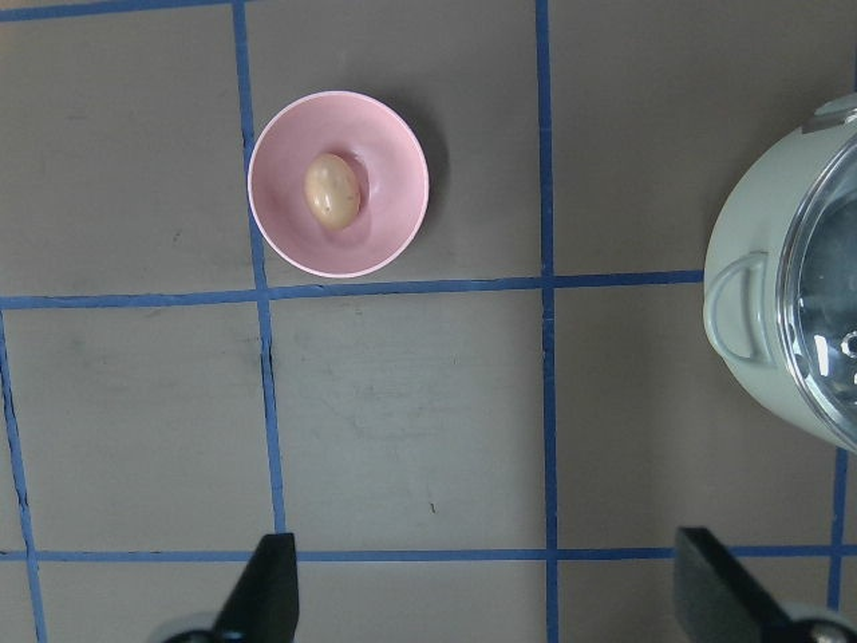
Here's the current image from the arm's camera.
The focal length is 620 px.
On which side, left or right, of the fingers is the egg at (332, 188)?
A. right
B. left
B
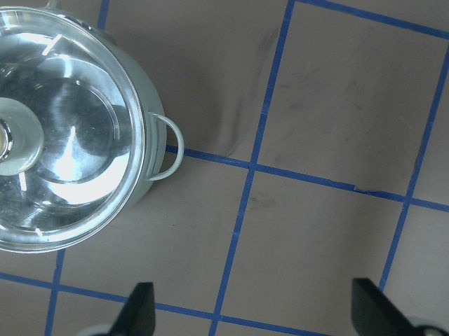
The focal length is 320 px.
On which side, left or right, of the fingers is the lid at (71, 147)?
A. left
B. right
A
